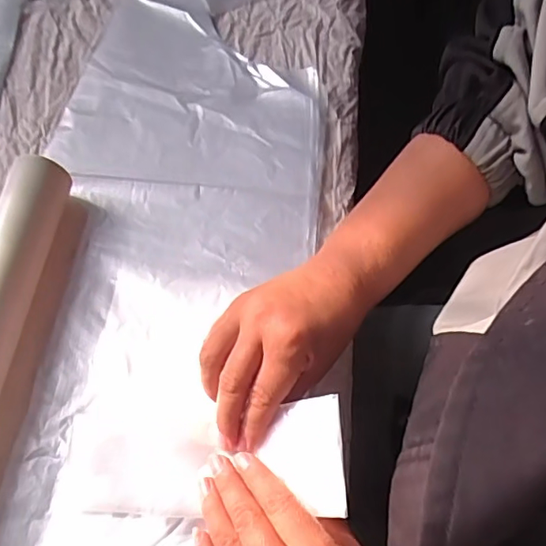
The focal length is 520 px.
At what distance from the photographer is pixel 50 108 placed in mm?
441

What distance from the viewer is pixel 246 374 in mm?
286

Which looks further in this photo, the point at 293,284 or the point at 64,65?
the point at 64,65

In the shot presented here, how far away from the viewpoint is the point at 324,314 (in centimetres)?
29.7

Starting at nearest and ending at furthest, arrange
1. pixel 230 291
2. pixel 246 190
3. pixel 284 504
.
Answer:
1. pixel 284 504
2. pixel 230 291
3. pixel 246 190

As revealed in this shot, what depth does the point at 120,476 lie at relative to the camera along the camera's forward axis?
29.0cm

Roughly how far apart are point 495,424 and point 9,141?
41.5 cm

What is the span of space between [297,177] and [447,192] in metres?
0.12

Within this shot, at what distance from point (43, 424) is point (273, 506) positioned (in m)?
0.16

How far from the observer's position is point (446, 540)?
14.9 centimetres

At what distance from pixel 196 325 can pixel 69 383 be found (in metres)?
0.09

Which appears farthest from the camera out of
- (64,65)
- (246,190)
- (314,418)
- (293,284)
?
(64,65)

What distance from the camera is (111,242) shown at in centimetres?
37.7

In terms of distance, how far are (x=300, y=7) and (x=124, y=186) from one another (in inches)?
9.71

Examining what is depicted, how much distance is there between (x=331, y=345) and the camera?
0.30 meters

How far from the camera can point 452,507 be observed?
0.479ft

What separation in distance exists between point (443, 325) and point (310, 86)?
0.806 ft

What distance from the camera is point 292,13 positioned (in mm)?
507

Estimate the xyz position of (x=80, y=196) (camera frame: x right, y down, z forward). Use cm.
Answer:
(-14.2, -5.4, 39.4)

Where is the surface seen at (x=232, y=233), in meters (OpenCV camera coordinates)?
(-0.030, -0.026, 0.385)

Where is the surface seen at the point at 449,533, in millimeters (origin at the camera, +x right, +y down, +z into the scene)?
(53, 78, 148)

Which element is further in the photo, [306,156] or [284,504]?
[306,156]

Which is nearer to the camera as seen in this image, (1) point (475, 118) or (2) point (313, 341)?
(2) point (313, 341)
